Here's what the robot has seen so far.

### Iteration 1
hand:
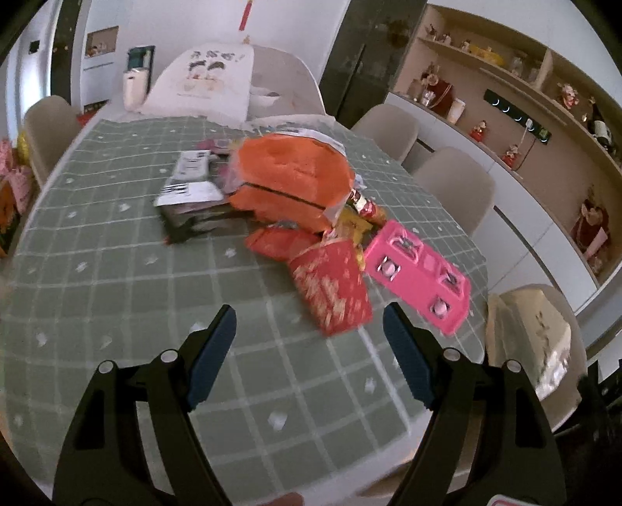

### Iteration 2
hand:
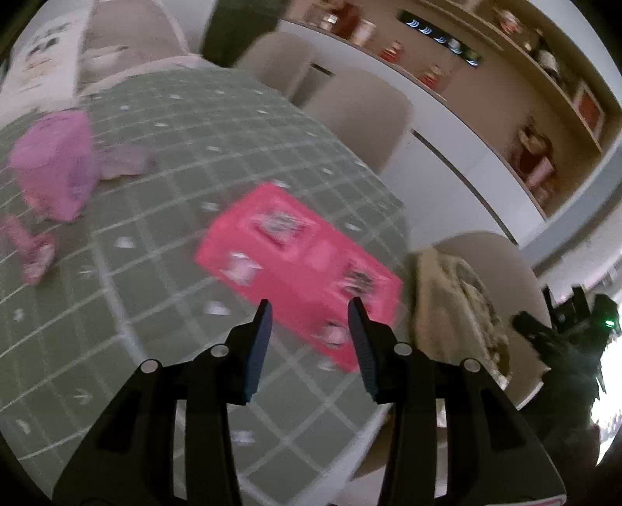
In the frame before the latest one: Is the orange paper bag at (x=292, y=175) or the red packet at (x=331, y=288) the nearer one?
The red packet, I think.
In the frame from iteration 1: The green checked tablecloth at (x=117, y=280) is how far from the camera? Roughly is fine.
I'd estimate 18 centimeters.
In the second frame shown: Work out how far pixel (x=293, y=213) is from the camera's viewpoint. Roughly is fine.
About 22 centimeters.
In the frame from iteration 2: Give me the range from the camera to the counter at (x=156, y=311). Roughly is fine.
Maybe 16 centimeters.
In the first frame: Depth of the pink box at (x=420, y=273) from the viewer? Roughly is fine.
The camera is 28 centimeters from the pink box at (x=420, y=273).
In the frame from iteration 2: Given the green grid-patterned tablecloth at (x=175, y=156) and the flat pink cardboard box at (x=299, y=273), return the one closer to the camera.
The flat pink cardboard box, I think.
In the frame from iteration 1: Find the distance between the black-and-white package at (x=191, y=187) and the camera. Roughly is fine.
Roughly 25 centimeters from the viewpoint.
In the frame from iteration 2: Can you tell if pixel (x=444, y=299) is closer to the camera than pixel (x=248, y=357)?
No.
